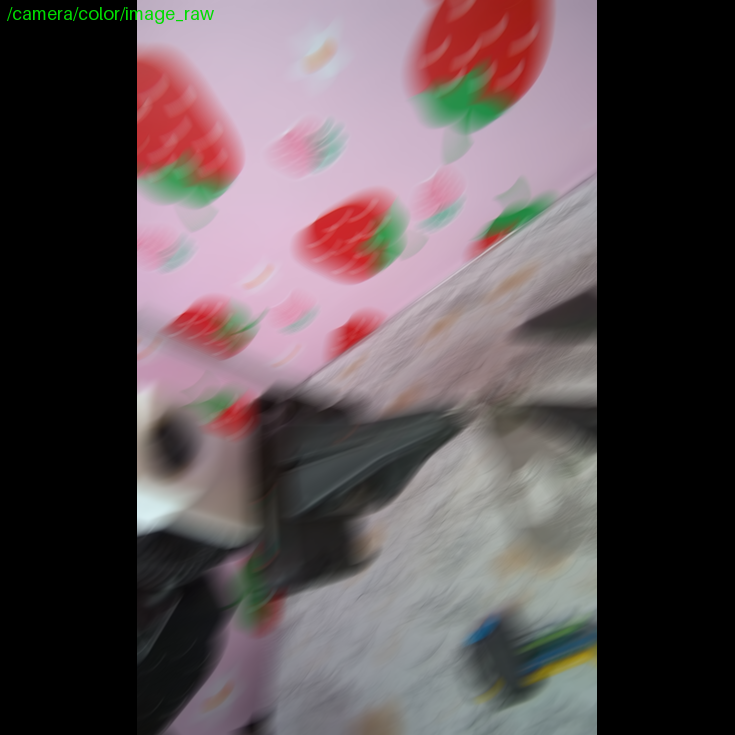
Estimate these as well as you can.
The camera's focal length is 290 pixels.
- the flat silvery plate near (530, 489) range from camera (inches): 14.4
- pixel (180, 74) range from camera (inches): 16.6
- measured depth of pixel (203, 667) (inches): 6.5
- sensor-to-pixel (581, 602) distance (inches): 11.4
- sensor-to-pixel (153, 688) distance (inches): 6.0
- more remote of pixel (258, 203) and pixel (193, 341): pixel (193, 341)
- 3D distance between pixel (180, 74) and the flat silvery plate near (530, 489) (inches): 28.9
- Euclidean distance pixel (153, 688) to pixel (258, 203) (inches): 25.1
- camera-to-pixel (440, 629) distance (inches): 14.4
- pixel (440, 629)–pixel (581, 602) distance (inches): 6.7
